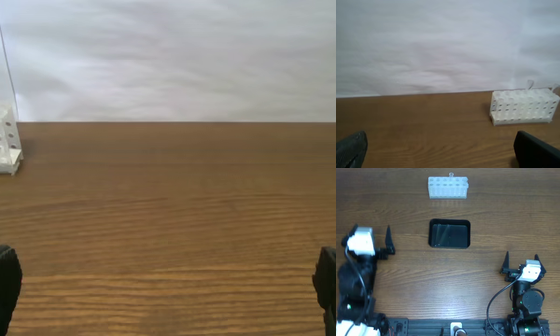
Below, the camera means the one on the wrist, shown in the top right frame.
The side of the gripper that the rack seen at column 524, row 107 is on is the right.
